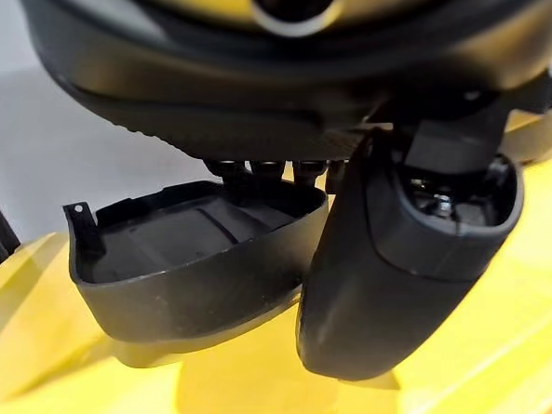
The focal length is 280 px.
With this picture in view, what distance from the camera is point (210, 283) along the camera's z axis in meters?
0.14

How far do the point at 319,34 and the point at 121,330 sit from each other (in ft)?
0.51

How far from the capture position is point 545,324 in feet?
0.41

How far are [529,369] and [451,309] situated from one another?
9.1 cm

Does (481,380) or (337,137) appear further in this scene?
(481,380)

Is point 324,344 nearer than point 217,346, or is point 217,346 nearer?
point 324,344

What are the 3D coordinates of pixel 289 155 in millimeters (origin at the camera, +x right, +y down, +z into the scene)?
(5, -18, 98)

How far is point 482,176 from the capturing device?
0.05 meters

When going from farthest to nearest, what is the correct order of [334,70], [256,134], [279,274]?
[279,274], [256,134], [334,70]

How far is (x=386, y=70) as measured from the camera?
47 mm

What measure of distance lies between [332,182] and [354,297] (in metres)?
0.10

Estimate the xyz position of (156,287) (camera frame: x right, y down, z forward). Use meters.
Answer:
(-0.058, 0.039, 0.139)

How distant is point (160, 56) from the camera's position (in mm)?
51

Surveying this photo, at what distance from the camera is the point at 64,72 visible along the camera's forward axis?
53 millimetres

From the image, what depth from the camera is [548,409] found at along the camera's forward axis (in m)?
0.10

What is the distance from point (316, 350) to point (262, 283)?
6.9 cm

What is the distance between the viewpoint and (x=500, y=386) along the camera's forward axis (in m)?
0.11

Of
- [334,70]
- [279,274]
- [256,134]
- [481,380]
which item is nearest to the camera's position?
[334,70]

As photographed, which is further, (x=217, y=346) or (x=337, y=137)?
(x=217, y=346)

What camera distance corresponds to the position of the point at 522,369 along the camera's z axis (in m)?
0.11

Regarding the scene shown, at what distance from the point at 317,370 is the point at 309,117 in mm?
83

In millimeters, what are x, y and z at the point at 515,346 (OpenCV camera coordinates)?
(110, 64, 122)

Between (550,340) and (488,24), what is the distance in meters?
0.15
